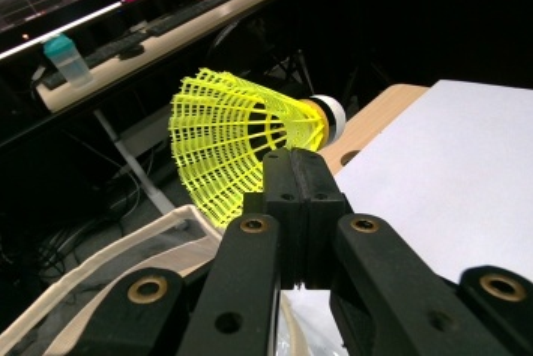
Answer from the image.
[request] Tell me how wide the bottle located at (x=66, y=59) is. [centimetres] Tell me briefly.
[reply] Edge to edge, the bottle located at (x=66, y=59) spans 8.9 centimetres.
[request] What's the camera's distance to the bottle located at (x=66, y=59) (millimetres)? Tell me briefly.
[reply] Measured from the camera, the bottle located at (x=66, y=59) is 1038 millimetres away.
